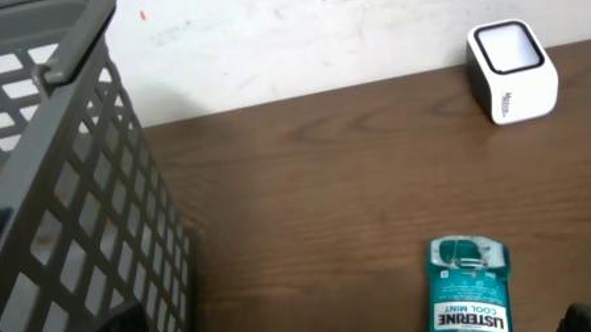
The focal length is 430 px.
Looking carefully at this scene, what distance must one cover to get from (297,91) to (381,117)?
152mm

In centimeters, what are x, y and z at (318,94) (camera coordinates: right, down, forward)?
(3.8, -11.2, 67.4)

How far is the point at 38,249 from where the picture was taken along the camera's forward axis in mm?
225

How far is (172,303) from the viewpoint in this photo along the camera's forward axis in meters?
0.35

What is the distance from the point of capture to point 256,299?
16.92 inches

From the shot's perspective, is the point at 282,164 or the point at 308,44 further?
the point at 308,44

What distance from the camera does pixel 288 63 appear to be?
648 millimetres

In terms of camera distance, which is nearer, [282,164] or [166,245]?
[166,245]

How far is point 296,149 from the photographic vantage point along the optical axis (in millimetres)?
588

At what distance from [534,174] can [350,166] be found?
218mm

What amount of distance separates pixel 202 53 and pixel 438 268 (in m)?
0.45

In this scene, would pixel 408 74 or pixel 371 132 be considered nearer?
pixel 371 132

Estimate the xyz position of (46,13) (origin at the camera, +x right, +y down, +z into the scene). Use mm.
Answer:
(-183, -113, 344)

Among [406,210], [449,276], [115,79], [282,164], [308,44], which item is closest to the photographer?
[115,79]

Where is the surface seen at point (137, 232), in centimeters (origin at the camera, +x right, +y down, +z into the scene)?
(-11.0, 4.7, 31.7)

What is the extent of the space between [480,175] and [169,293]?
350mm

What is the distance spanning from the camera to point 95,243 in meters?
0.26

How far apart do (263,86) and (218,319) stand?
0.37 meters

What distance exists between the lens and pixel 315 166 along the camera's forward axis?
1.817 ft

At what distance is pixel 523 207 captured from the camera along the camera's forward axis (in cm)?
43.1

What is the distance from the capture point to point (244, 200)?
1.762ft

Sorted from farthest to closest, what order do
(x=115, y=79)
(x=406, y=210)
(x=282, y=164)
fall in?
(x=282, y=164) → (x=406, y=210) → (x=115, y=79)

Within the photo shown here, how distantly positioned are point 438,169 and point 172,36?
404mm
